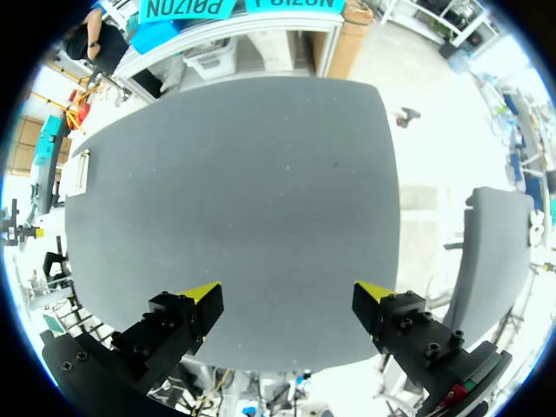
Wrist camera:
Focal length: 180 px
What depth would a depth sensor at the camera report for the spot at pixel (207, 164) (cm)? 32.7
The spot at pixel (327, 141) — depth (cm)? 32.7
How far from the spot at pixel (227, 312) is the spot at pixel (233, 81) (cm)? 50.7
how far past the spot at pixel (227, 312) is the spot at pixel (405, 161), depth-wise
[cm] 86.9
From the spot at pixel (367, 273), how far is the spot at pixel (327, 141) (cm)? 26.8
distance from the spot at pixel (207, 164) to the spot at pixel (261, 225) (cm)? 16.1
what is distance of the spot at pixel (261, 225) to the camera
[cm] 32.7
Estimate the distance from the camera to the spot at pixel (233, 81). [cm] 32.8
